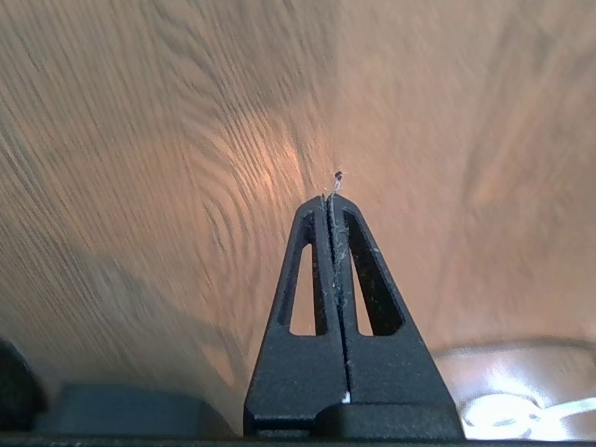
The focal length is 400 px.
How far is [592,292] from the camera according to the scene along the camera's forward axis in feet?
1.74

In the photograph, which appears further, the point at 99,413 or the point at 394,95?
the point at 99,413

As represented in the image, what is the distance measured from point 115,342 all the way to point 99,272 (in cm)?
12.2

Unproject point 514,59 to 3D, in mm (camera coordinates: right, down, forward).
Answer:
(170, -129, 316)

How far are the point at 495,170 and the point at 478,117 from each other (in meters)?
0.06

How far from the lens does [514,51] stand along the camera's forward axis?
1.024 ft

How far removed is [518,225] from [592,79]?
0.512 feet

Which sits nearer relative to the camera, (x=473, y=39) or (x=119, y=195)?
(x=473, y=39)

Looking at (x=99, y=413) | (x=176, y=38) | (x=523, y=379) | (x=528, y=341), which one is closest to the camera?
(x=176, y=38)

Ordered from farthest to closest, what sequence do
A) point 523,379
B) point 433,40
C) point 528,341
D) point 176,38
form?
point 523,379 → point 528,341 → point 433,40 → point 176,38

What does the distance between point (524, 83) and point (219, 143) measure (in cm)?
25.6

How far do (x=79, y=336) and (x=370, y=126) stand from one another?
0.41 meters

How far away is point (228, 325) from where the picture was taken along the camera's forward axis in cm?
48.4

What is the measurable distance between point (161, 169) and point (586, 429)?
3.180 feet

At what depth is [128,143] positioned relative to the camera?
1.062ft

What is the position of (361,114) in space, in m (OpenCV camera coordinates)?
(0.051, -0.089, 0.330)

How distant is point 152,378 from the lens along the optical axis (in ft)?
1.77

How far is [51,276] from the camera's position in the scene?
15.94 inches

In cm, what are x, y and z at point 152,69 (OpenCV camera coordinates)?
(-10.7, -11.2, 29.0)

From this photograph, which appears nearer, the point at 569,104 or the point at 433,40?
the point at 433,40

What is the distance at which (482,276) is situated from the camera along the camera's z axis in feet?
1.56

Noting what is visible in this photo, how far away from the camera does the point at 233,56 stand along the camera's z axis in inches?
11.46

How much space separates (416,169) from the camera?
37.0 centimetres
